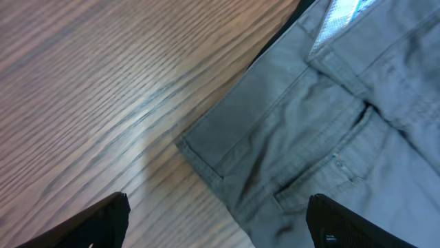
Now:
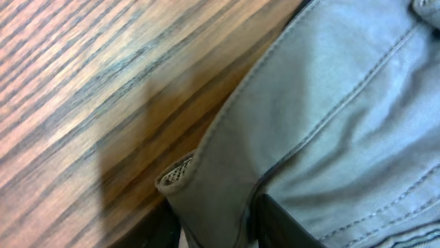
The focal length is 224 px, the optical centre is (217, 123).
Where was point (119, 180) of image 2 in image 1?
[166, 139]
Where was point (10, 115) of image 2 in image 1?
[119, 105]
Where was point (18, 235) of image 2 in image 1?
[115, 165]
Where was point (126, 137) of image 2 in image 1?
[170, 118]
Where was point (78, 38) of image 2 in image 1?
[152, 71]
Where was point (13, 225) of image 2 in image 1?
[114, 160]
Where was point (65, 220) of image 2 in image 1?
[138, 159]
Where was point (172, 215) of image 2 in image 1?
on the gripper
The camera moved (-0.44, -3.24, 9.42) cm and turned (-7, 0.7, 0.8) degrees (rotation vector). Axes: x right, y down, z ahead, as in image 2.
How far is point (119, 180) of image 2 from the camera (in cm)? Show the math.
Match in image 1: (166, 139)
Lens distortion: small
Corrected for the turn = (166, 139) rotated by (7, -0.7, -0.8) degrees = (163, 112)
Parallax in y = 112 - 180 = -68 px
Pixels from centre = 112 - 123 = -11 px
Depth = (focal length * move down - pixels from centre * move ahead) / parallax = (224 * (-3.24) - (-11) * 9.42) / (-68) = (-725.76 - (-103.62)) / (-68) = -622.14 / (-68) = 9.1 cm
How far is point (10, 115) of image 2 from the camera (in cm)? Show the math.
Match in image 1: (119, 105)
Lens distortion: small
Corrected for the turn = (119, 105) rotated by (7, -0.7, -0.8) degrees = (114, 78)
Parallax in x = 114 - 10 = 104 px
Pixels from centre = 114 - 217 = -103 px
Depth = (focal length * move right - pixels from centre * move ahead) / parallax = (224 * (-0.44) - (-103) * 9.42) / 104 = (-98.56 - (-970.26)) / 104 = 871.7 / 104 = 8.4 cm
